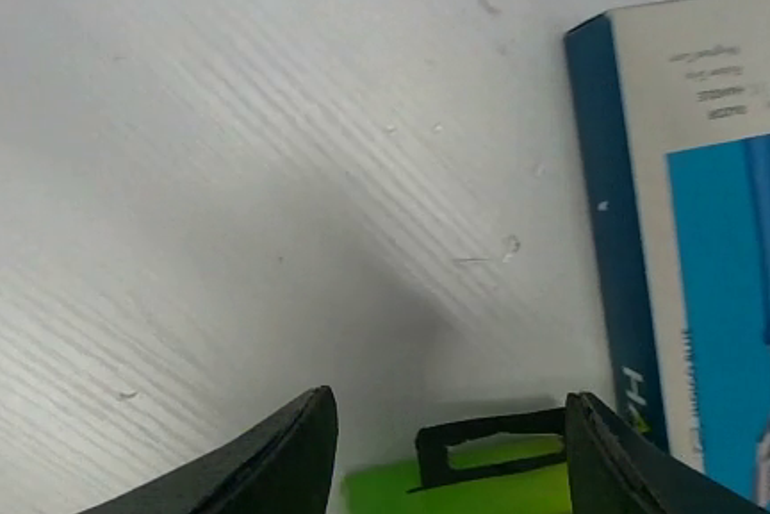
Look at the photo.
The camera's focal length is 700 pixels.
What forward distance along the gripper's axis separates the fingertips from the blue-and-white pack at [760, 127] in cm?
9.4 centimetres
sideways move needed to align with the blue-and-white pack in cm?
8.7 centimetres right
